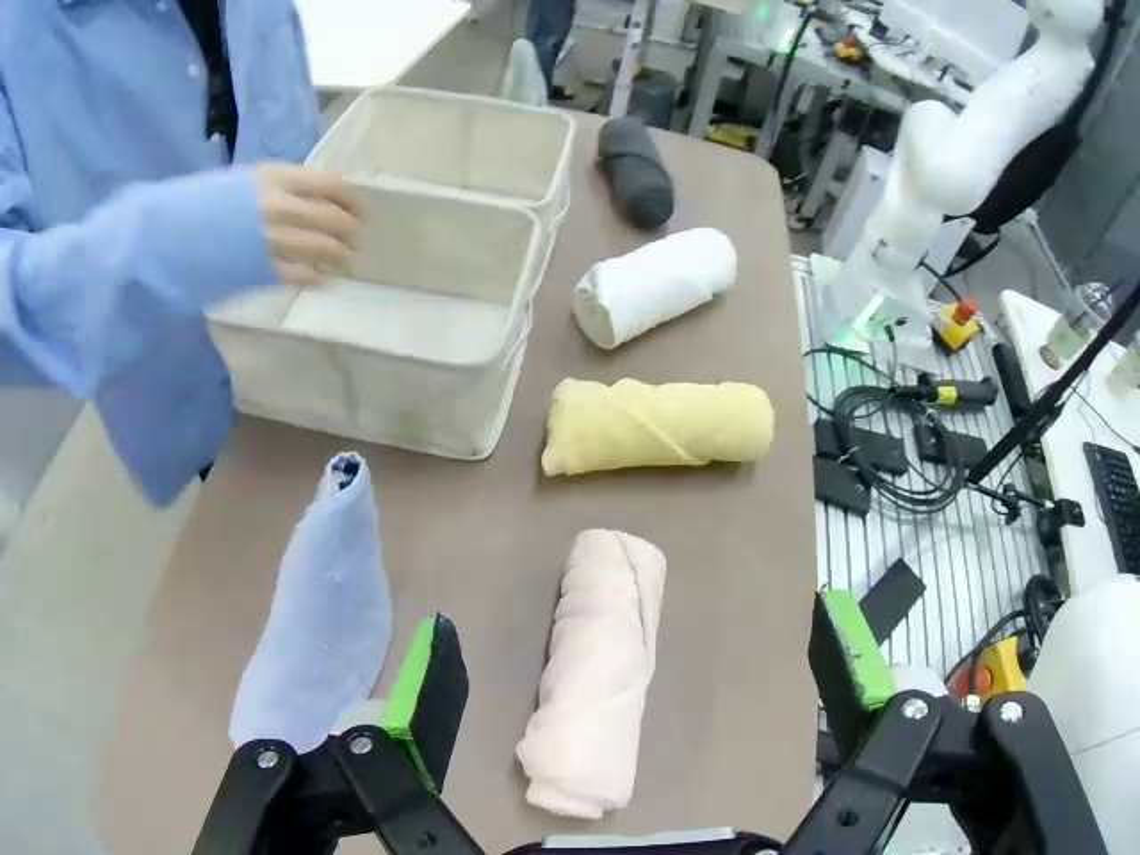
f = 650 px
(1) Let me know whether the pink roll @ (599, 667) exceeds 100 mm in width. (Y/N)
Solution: N
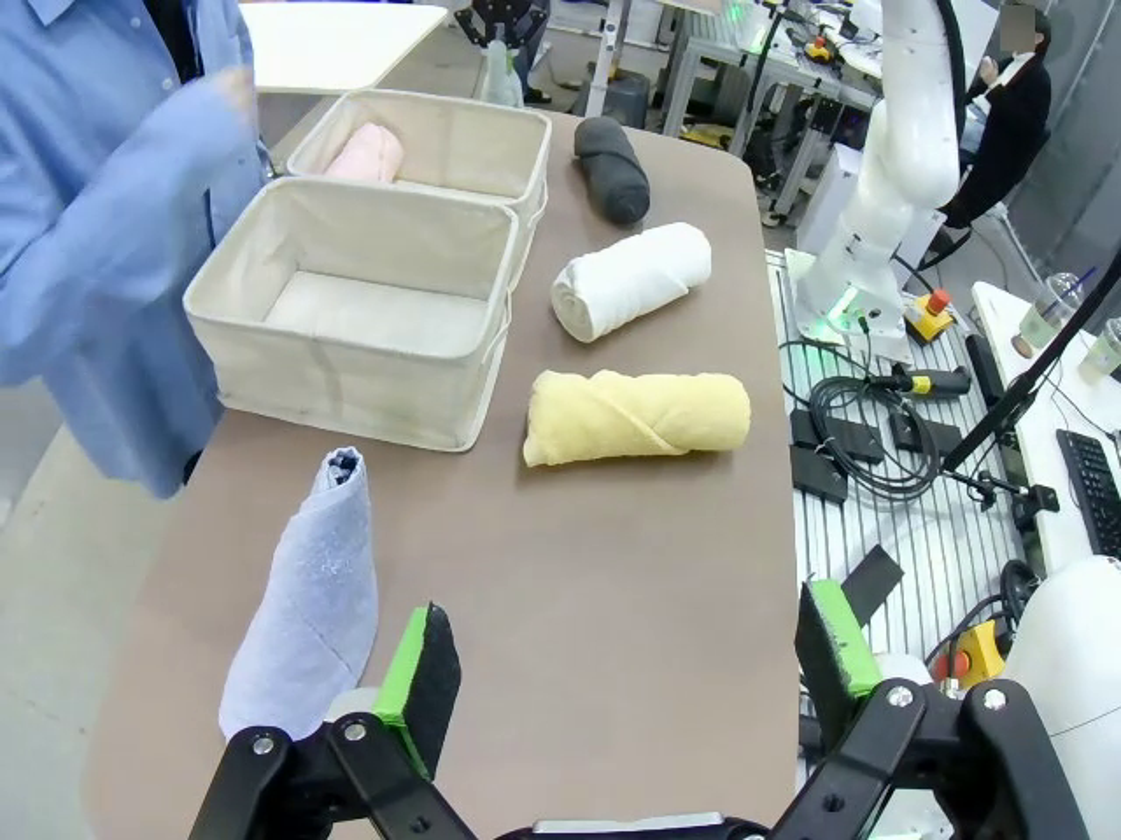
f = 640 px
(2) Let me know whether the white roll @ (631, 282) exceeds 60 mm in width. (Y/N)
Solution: Y
